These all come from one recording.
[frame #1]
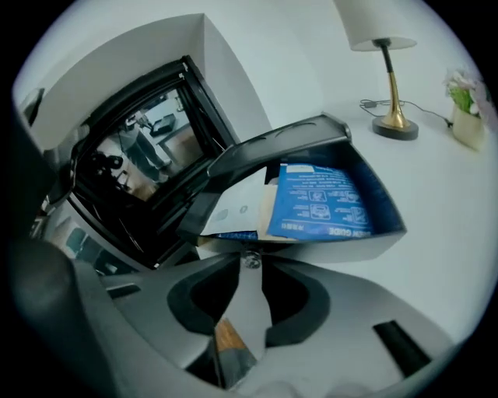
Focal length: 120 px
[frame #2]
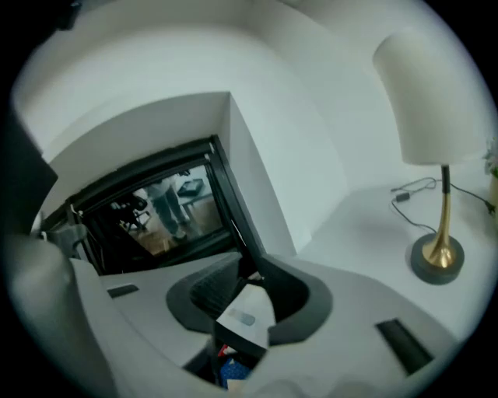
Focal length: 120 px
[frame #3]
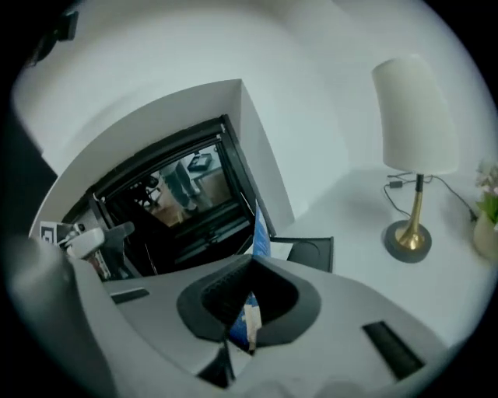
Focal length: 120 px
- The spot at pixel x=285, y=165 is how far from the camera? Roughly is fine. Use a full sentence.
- Measured from the camera, the spot at pixel x=285, y=165 is 429 millimeters away.
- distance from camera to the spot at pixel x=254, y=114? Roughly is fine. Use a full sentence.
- From the lens, the spot at pixel x=254, y=114 is about 378 millimeters away.
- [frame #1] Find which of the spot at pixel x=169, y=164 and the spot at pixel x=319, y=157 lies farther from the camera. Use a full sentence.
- Ranking the spot at pixel x=169, y=164 and the spot at pixel x=319, y=157 by depth, the farther comes out as the spot at pixel x=169, y=164.
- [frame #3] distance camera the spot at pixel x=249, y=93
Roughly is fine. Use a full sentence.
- The spot at pixel x=249, y=93 appears at a camera distance of 344 millimeters.
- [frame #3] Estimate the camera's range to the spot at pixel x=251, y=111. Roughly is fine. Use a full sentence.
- The spot at pixel x=251, y=111 appears at a camera distance of 388 millimeters.
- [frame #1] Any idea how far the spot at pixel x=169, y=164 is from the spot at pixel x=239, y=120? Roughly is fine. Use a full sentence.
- The estimated distance from the spot at pixel x=239, y=120 to the spot at pixel x=169, y=164 is 1577 millimeters.
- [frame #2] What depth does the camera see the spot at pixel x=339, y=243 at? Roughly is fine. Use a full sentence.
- From where the picture was taken, the spot at pixel x=339, y=243 is about 297 millimeters away.
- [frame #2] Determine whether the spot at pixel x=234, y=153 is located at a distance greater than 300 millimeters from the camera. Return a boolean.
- true
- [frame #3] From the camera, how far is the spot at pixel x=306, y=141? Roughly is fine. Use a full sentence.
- Looking through the camera, the spot at pixel x=306, y=141 is about 455 millimeters away.
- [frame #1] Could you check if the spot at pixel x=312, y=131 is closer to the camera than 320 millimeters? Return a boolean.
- true
